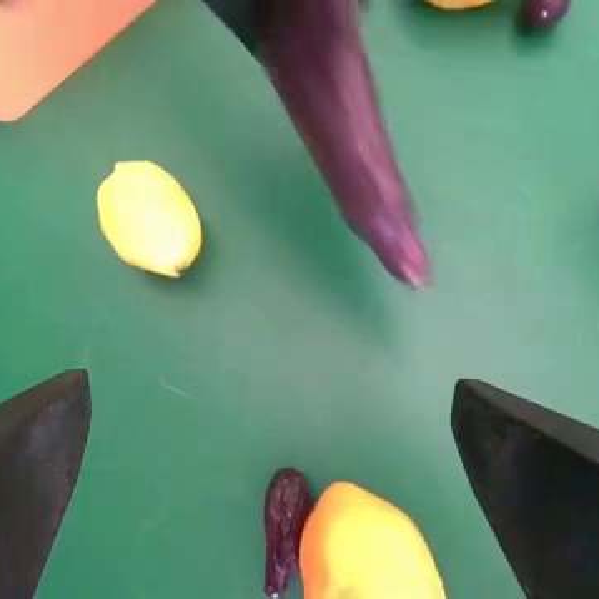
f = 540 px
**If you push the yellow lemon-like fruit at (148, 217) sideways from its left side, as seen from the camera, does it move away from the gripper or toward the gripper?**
toward the gripper

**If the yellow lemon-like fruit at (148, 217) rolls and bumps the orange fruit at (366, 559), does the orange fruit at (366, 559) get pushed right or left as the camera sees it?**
right

